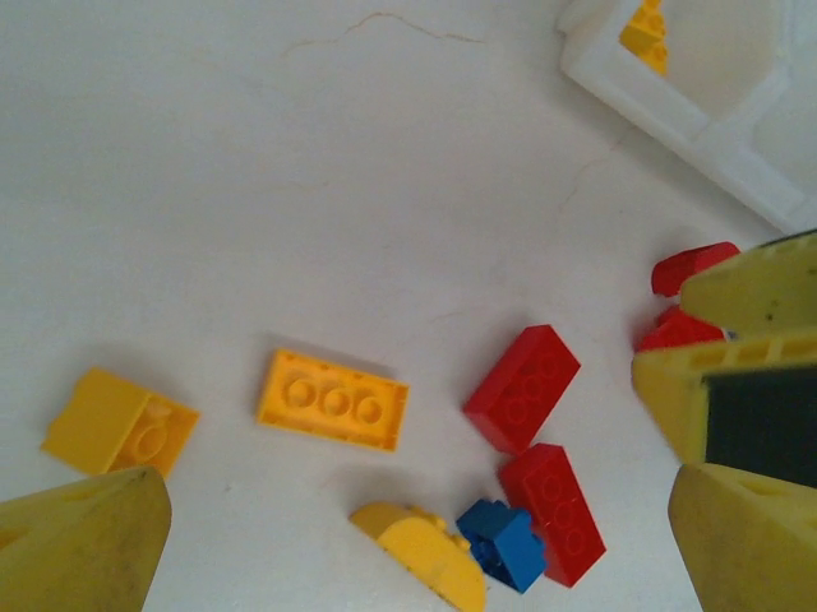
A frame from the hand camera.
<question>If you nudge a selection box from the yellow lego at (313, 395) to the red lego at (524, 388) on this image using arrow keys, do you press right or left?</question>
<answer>right</answer>
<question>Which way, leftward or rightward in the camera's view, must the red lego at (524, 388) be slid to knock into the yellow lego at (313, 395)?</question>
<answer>leftward</answer>
